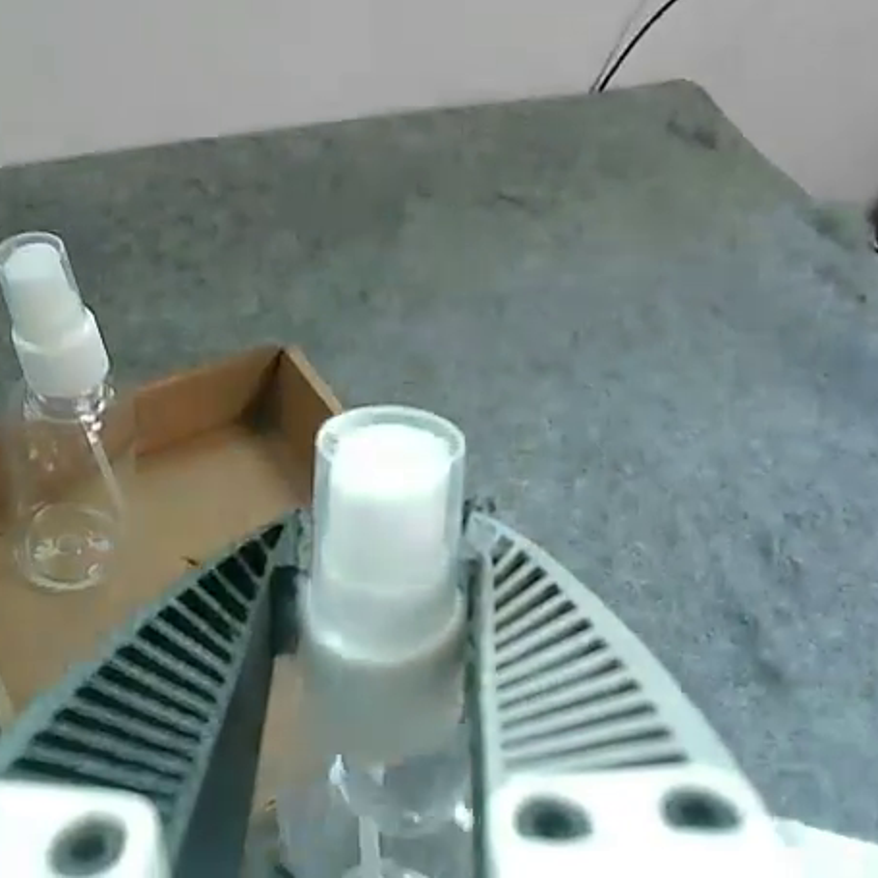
Judging by the image, how wide do you think the bottle near (68,435) is, in cm? A rough figure will do. Answer in JSON.
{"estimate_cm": 3}

